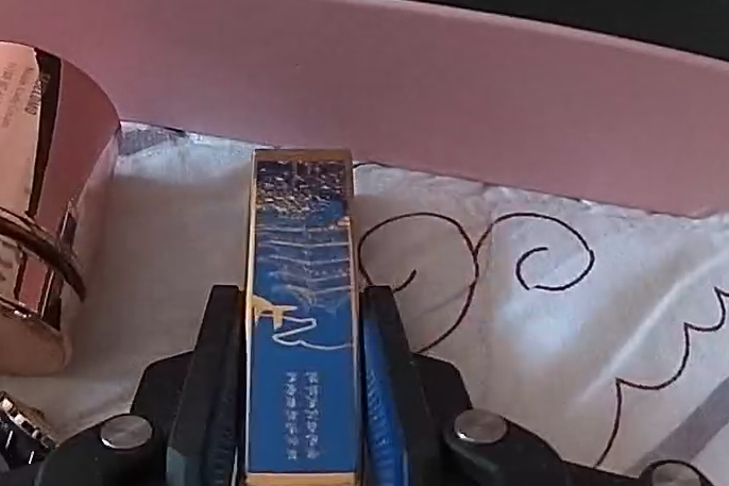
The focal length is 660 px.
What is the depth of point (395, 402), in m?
0.081
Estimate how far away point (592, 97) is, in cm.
11.6
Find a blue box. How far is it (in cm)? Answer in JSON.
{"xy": [299, 485], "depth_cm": 8.3}
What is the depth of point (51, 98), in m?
0.119
